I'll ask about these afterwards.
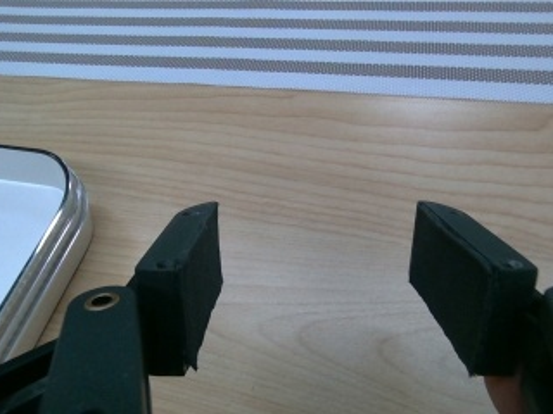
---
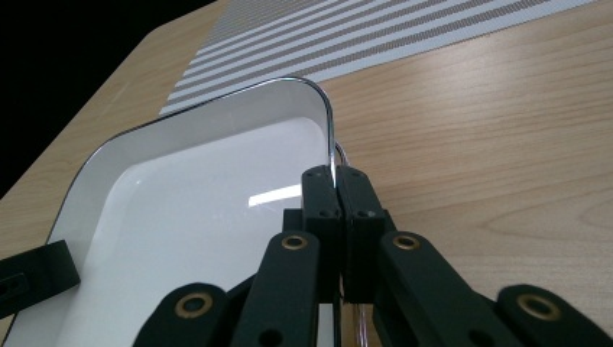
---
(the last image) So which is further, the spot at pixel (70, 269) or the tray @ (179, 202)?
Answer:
The tray @ (179, 202)
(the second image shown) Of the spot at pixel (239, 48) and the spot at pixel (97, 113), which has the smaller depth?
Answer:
The spot at pixel (239, 48)
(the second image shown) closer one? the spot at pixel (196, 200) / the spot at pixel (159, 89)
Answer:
The spot at pixel (196, 200)
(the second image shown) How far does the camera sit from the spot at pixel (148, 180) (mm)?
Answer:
183 mm
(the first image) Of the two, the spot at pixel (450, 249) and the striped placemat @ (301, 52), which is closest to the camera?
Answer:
The spot at pixel (450, 249)
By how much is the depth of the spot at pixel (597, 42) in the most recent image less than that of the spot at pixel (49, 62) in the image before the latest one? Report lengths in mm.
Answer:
107 mm
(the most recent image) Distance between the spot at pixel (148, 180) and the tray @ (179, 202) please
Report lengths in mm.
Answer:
29 mm
